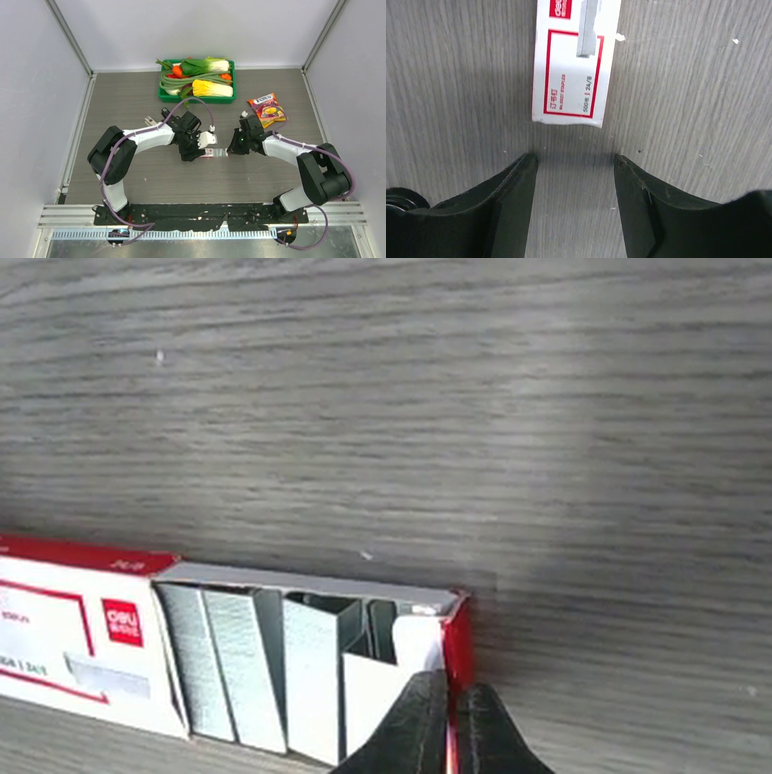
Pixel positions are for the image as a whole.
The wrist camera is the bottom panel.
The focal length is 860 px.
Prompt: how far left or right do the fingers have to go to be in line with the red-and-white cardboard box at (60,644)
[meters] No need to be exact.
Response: 0.09m to the left

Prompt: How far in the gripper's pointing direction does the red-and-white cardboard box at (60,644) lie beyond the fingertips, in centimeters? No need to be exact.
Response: 3cm

